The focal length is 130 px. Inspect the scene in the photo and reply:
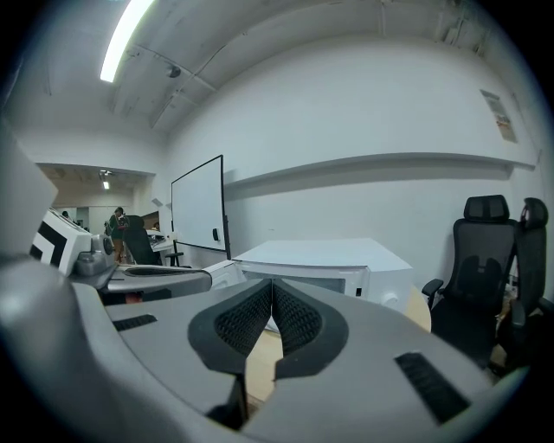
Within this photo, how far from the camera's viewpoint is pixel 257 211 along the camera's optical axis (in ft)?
4.291

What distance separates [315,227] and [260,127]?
103.6cm

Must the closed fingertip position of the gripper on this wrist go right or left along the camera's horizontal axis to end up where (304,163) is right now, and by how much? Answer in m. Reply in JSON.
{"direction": "right", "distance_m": 0.218}

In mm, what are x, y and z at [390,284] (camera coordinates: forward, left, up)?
(189, -224, -128)

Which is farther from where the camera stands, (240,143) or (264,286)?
(240,143)

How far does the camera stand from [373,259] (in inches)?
10.02

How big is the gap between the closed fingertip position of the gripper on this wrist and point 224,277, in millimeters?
264

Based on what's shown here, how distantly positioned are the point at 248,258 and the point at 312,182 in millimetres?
876

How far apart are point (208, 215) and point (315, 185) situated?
1.036m

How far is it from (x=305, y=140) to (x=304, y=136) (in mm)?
39

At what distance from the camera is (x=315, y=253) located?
368mm

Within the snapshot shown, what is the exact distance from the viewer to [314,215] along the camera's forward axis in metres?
1.045

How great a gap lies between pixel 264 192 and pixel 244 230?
0.470 m

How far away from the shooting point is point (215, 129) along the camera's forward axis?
54.00 inches

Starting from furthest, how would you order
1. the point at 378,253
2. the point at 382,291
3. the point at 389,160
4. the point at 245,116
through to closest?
1. the point at 245,116
2. the point at 389,160
3. the point at 378,253
4. the point at 382,291

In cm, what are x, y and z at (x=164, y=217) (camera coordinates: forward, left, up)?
(219.2, 225.6, 1.9)

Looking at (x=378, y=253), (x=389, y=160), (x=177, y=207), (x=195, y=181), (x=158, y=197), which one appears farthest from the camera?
(x=158, y=197)

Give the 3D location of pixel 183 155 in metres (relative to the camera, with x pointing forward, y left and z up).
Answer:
(1.785, 1.545, 1.056)

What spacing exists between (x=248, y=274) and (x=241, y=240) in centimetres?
109.6

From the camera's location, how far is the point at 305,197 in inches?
42.35

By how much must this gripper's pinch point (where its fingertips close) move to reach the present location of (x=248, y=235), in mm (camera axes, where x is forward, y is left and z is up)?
(1264, 281, -131)

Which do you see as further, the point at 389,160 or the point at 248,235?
the point at 248,235

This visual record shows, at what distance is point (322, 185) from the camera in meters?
1.000

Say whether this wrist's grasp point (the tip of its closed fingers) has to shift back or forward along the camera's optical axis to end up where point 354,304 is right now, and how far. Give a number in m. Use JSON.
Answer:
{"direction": "back", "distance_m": 0.044}

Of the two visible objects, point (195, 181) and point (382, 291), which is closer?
point (382, 291)

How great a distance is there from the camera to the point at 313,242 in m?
0.507

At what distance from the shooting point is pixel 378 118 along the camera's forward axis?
63.2 centimetres
